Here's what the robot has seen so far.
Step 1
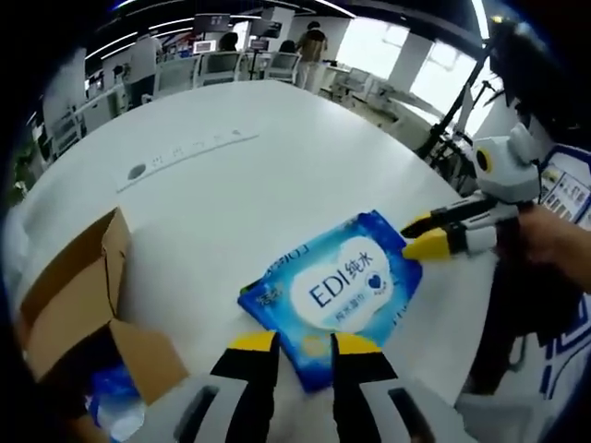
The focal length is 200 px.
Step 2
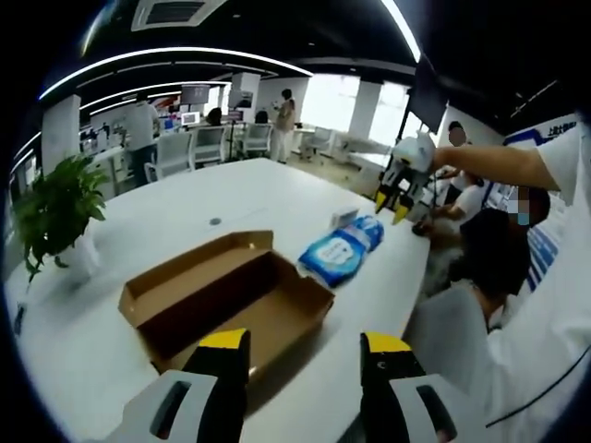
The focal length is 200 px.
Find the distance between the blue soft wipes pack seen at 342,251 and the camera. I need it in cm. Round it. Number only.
50

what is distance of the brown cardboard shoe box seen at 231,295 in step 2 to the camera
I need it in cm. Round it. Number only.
33

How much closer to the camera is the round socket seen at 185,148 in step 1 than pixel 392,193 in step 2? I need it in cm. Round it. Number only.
11

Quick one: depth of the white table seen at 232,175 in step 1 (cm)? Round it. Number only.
27

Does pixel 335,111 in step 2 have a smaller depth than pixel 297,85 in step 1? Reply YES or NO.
NO

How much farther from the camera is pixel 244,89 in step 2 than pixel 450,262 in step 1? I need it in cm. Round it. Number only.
410

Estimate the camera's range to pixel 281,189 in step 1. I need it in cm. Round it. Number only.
27

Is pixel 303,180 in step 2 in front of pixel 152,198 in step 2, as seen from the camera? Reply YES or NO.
NO

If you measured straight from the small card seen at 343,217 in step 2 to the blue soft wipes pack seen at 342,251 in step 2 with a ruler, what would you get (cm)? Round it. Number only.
17

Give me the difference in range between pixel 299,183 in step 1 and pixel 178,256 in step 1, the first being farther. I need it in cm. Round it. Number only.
10

